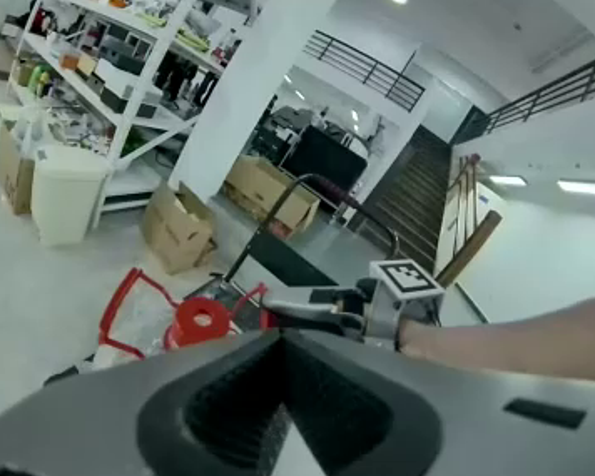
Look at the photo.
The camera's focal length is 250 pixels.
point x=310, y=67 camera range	6.43m
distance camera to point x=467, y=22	4.12m
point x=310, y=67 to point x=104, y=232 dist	7.43m
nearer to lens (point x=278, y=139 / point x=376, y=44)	Point x=278, y=139
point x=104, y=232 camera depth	1.13m
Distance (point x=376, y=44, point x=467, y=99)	3.70m
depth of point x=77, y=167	0.76m
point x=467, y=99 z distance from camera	6.89m
